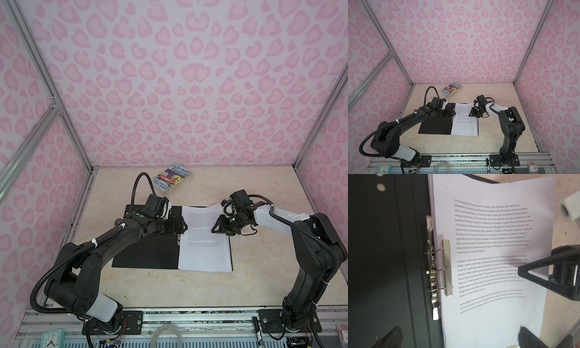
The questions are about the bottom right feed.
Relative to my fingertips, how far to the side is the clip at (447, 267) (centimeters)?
Something like 1.4 cm to the left.

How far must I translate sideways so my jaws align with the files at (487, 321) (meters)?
Maybe 0.055 m to the right.

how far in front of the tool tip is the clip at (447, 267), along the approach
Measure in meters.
It's 0.076 m.

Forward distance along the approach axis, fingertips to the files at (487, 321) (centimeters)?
Around 9.7 cm forward.

